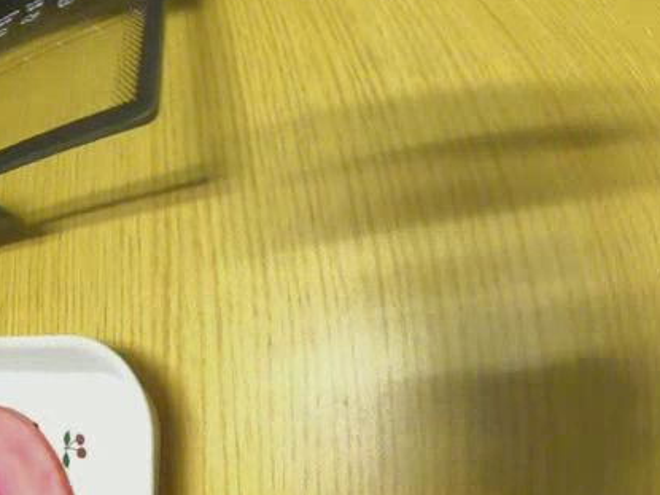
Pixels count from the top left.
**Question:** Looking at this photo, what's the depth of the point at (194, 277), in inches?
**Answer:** Roughly 6.3 inches

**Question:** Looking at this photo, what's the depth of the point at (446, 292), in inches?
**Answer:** Roughly 5.8 inches

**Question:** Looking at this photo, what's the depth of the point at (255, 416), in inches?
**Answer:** Roughly 5.6 inches

